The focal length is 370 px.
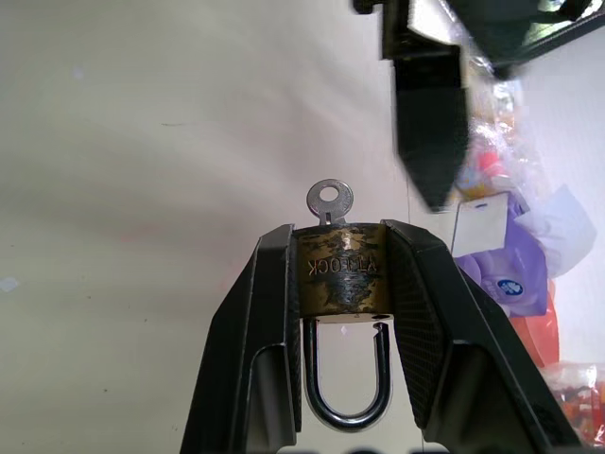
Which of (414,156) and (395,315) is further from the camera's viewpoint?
(414,156)

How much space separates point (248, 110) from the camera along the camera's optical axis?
0.222 m

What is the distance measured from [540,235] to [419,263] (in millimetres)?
355

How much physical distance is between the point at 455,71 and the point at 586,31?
2.649ft

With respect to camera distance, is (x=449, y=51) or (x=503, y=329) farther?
(x=449, y=51)

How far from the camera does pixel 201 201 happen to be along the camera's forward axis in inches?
7.18

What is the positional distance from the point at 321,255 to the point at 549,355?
0.463 meters

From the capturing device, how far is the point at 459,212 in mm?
401

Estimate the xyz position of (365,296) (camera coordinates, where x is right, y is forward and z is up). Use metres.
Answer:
(0.016, 0.086, -0.016)

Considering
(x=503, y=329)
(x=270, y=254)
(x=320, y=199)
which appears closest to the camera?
(x=503, y=329)

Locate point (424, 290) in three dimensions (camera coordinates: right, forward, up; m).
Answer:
(0.023, 0.066, -0.011)

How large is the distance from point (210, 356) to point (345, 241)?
4.3 centimetres

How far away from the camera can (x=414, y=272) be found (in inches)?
2.81

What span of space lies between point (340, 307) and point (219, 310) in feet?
0.098

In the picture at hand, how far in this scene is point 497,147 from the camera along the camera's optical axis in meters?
0.406

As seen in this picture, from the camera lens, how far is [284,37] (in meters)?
0.265

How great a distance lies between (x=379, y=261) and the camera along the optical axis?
3.50 inches

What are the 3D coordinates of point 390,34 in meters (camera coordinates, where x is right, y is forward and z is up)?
(0.029, 0.117, 0.060)

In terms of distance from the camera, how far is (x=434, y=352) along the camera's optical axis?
2.45 inches

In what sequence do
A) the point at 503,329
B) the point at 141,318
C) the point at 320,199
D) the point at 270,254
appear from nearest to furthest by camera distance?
the point at 503,329 → the point at 270,254 → the point at 320,199 → the point at 141,318

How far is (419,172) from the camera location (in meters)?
0.124

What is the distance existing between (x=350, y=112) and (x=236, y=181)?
140 mm

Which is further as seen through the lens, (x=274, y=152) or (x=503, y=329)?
(x=274, y=152)
